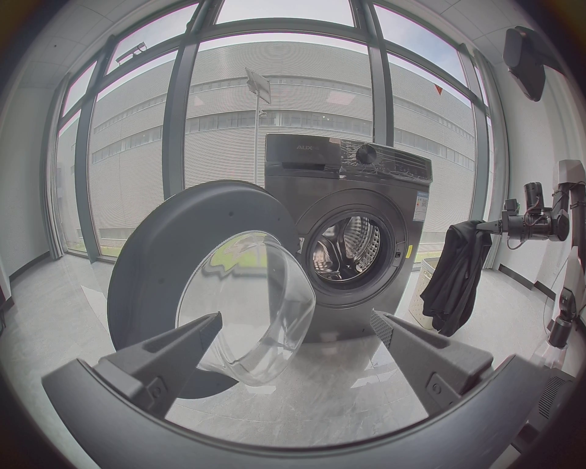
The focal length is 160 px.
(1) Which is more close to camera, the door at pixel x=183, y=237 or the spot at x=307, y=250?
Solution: The door at pixel x=183, y=237
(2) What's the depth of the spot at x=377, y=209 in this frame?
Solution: About 48.2 cm
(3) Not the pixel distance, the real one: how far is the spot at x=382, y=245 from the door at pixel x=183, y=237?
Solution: About 60.6 cm
